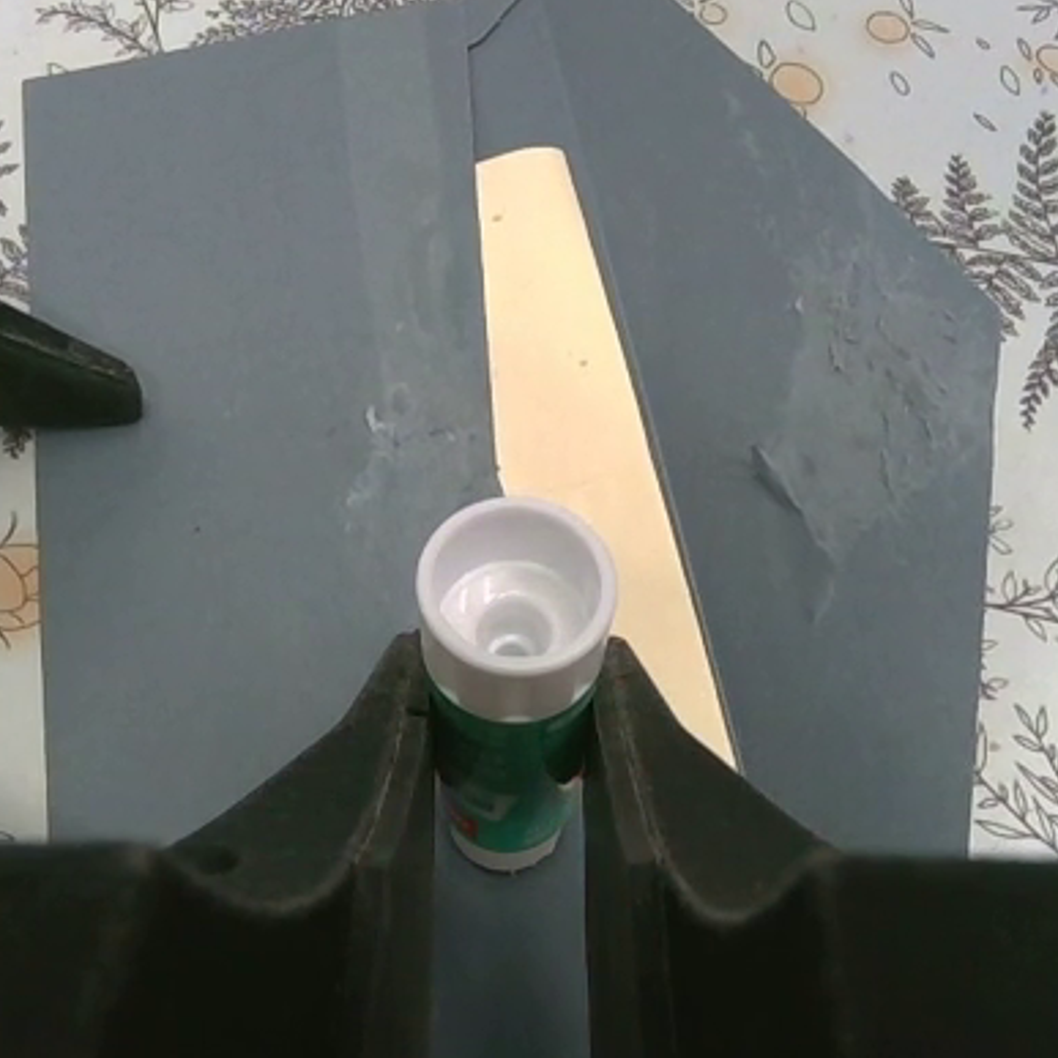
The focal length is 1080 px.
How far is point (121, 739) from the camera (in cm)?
17.5
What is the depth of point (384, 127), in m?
0.21
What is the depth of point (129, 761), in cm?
17.4
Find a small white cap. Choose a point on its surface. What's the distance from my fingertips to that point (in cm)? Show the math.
Where the fingertips would meet: pixel (518, 664), depth ≈ 14.9 cm
Small white cap: pixel (518, 583), depth ≈ 10.7 cm
Ahead = object depth − fingertip depth = 10.7 − 14.9 = -4.2 cm
Right of the fingertips ≈ 0.0 cm
Down from the fingertips ≈ -1.3 cm
Straight-line distance = √(ahead² + right² + down²) = √((-4.2)² + 0.0² + (-1.3)²) = 4.4 cm
